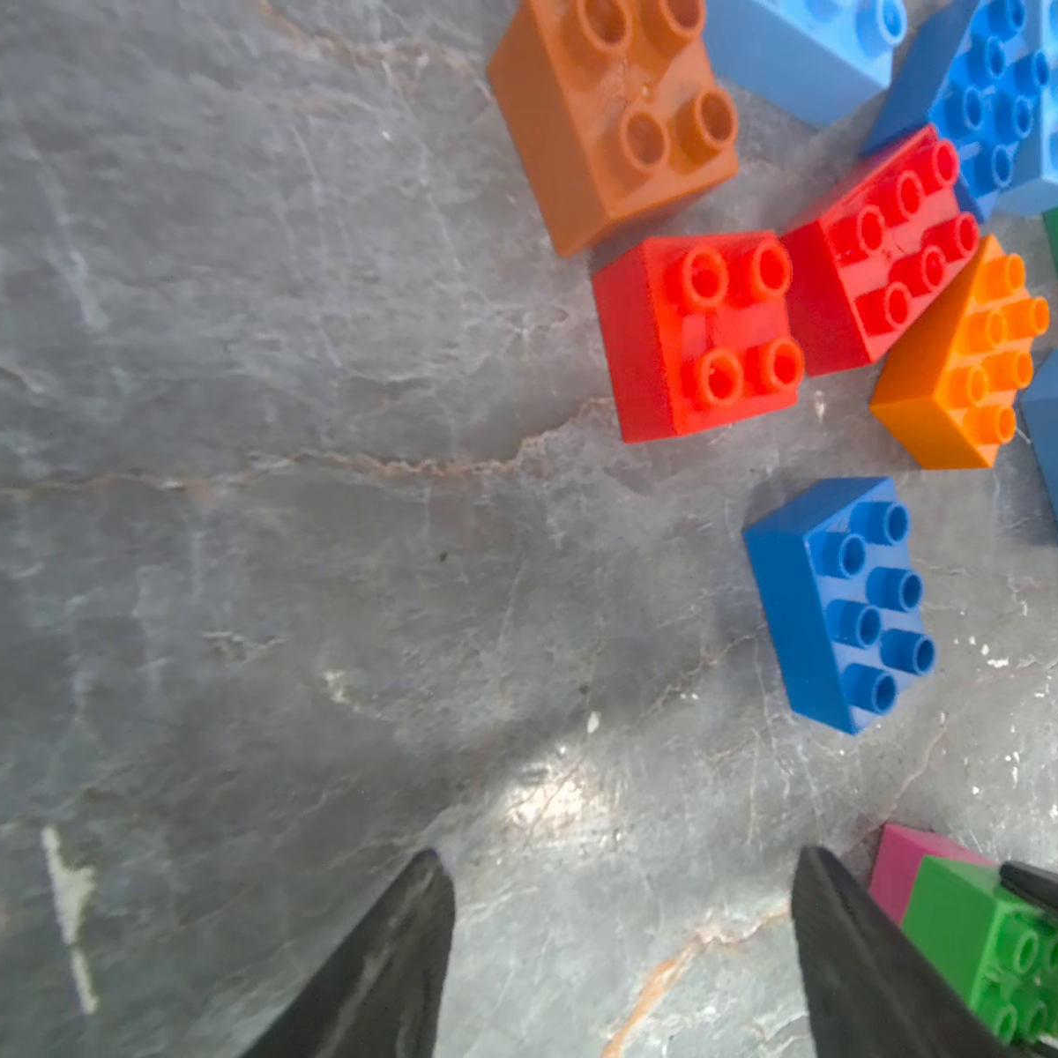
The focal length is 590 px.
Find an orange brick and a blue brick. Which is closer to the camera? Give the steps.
Orange brick: at (616, 108), depth ≈ 9.4 cm
Blue brick: at (839, 582), depth ≈ 13.1 cm
Depths: 9.4 < 13.1
Closer: orange brick
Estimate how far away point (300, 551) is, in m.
0.091
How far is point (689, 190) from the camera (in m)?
0.102
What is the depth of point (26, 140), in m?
0.073
